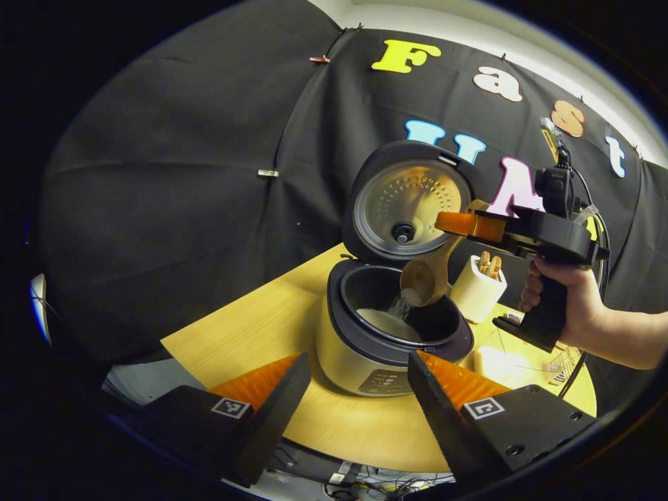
The spot at (x=214, y=194) appears at a camera distance of 0.670 m.
The camera is separated from the spot at (x=351, y=418) by 0.229 m.
The straight-line distance between the spot at (x=351, y=418) and the spot at (x=210, y=250) is 0.757 m.
